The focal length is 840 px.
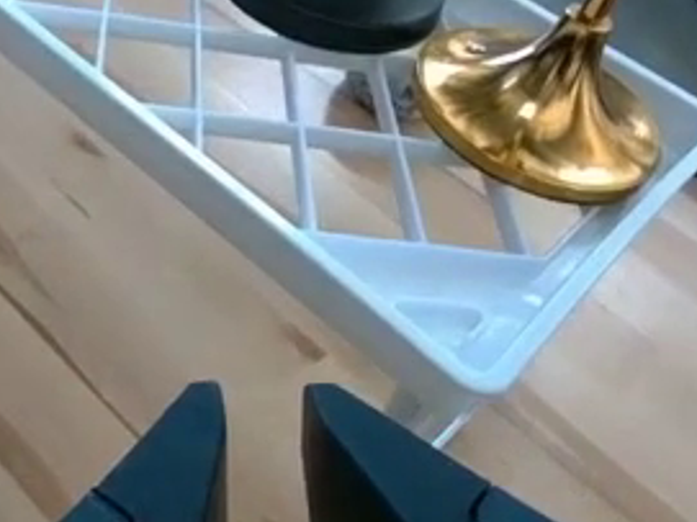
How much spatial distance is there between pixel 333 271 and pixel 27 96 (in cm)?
29.1

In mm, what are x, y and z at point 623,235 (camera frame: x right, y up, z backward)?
(62, 6, -206)

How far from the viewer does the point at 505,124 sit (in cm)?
21.9

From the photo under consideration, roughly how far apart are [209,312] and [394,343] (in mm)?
193

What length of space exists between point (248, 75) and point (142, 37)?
242mm

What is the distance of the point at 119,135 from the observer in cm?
19.5

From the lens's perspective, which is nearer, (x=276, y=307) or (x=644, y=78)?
(x=644, y=78)

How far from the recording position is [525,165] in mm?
216

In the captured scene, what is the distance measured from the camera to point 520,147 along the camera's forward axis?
8.56 inches

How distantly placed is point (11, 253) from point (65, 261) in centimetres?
2.3

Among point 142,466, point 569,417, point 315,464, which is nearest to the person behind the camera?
point 142,466

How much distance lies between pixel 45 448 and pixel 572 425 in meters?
0.214

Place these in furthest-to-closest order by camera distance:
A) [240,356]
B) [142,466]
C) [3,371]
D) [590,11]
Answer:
[240,356] → [3,371] → [590,11] → [142,466]

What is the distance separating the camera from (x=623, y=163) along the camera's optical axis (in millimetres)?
221

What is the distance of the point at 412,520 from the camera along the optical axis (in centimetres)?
7.3

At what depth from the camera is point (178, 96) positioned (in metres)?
0.432

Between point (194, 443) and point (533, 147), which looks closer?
point (194, 443)

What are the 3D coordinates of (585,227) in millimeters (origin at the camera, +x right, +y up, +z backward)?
(53, 7, -204)

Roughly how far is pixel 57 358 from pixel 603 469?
8.67 inches

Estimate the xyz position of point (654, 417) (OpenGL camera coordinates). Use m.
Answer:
(0.128, -0.067, -0.382)

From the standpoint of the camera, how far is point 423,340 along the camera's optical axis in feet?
0.534

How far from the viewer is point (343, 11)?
9.36 inches

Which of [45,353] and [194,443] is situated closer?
[194,443]
